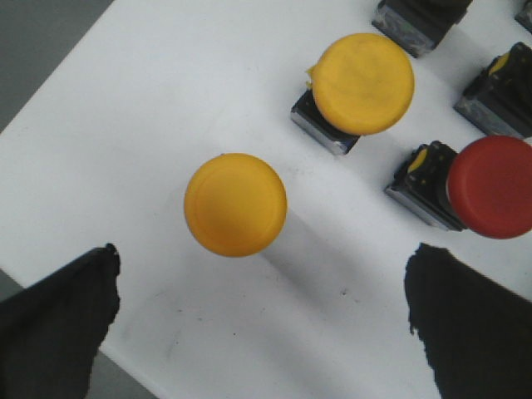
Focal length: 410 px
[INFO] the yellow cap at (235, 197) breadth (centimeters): 4
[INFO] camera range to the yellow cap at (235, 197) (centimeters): 15
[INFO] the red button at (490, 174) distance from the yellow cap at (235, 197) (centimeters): 9
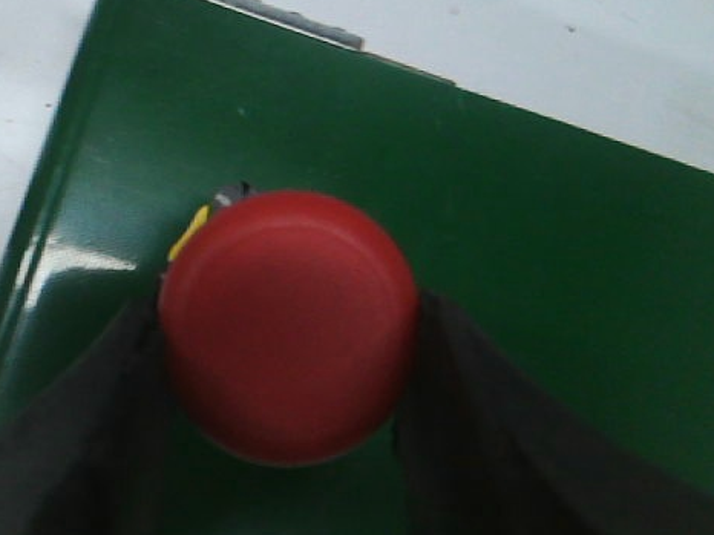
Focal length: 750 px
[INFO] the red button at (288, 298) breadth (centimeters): 4
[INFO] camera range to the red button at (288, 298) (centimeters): 11
